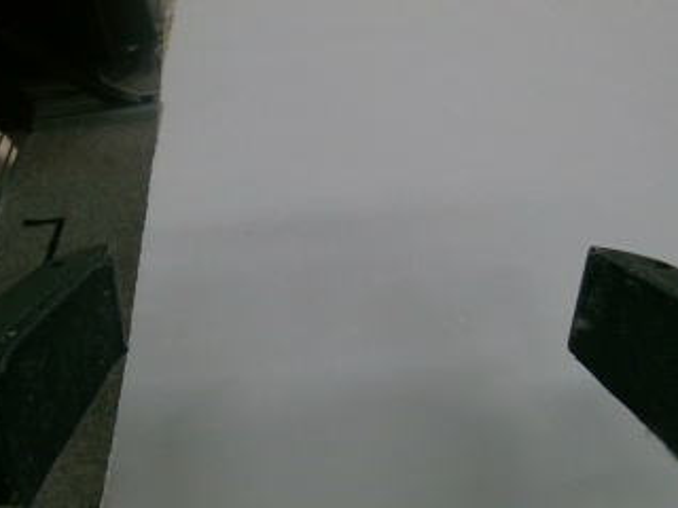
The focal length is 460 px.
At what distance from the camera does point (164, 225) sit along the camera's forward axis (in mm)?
168

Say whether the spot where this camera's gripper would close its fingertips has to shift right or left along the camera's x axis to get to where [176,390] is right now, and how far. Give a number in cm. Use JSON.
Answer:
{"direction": "left", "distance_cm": 4.8}

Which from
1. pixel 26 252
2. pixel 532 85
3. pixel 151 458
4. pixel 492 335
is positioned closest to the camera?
pixel 151 458

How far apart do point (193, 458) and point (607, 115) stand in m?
0.21

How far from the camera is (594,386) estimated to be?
13.6 cm

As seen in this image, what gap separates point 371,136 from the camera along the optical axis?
0.20m

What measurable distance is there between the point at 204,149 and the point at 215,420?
11.5cm

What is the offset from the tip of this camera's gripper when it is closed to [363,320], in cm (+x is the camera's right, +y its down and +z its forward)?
(0.7, 1.5, 3.4)

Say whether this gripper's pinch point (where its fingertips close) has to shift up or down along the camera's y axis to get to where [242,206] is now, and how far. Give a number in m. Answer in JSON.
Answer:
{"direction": "up", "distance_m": 0.025}

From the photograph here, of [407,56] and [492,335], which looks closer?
[492,335]

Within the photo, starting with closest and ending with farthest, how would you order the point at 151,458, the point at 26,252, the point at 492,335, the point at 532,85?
the point at 151,458
the point at 492,335
the point at 532,85
the point at 26,252

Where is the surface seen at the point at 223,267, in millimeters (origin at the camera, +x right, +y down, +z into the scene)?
(-40, 5, 157)

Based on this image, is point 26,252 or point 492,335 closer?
point 492,335

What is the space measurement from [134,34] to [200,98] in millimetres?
1347

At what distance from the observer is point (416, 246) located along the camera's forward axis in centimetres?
16.4

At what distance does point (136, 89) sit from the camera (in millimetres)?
1337

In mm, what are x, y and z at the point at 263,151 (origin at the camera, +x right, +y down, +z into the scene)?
(-32, -43, 191)

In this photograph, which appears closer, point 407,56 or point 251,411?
point 251,411

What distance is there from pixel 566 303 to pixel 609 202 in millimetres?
50

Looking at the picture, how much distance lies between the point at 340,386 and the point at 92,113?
1549 mm

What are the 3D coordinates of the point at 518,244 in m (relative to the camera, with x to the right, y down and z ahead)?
(0.061, -0.003, 0.165)

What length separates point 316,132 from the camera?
0.650 feet

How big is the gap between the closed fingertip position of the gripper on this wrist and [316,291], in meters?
0.04

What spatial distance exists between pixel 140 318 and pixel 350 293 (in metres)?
0.07

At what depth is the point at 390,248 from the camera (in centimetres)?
16.3

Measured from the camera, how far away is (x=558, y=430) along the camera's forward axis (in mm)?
129

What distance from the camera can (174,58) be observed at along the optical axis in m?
0.23
